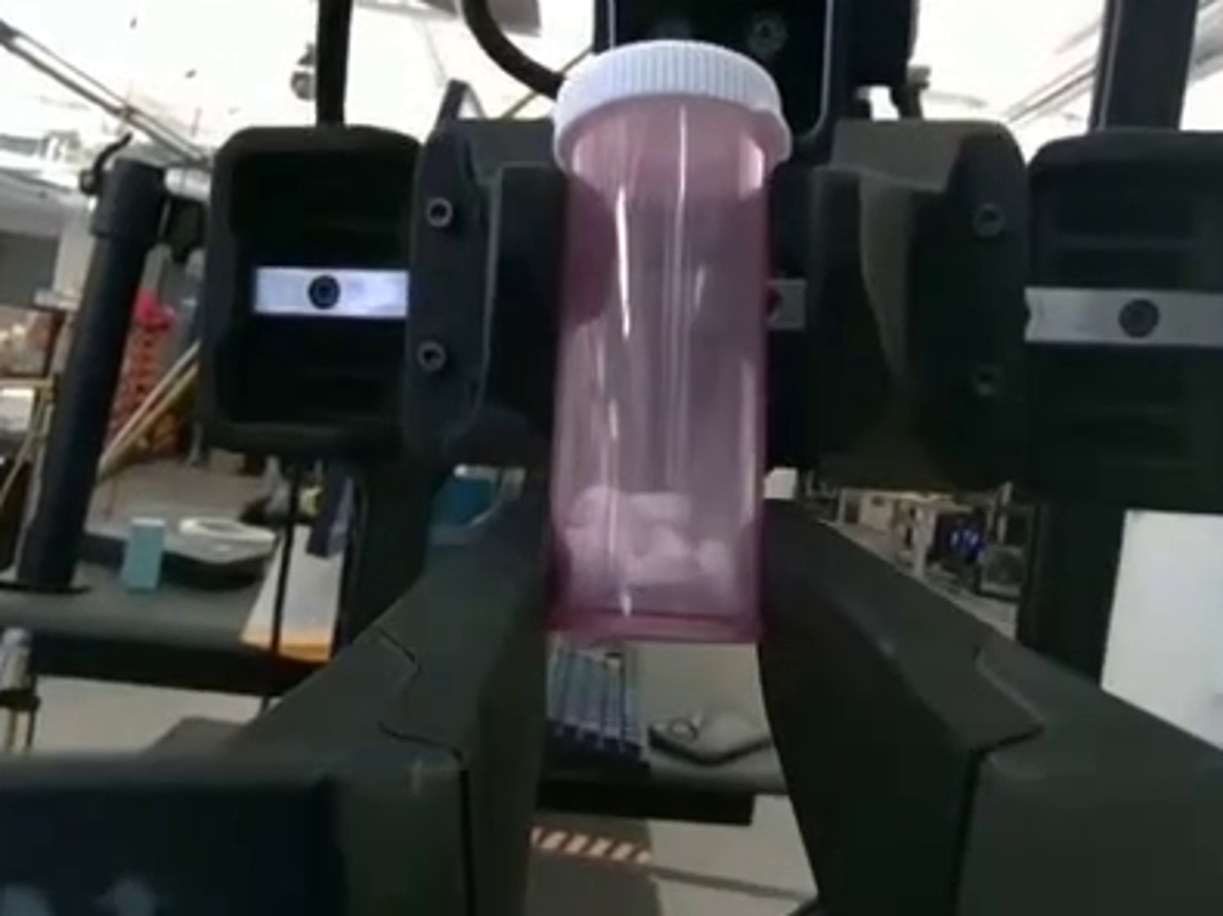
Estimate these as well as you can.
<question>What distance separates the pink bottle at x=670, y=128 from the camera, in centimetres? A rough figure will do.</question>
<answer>10 cm</answer>
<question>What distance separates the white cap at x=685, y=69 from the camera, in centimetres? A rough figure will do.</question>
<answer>10 cm</answer>
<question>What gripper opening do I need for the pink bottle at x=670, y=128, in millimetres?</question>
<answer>20 mm</answer>
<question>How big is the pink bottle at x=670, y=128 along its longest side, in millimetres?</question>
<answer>60 mm</answer>
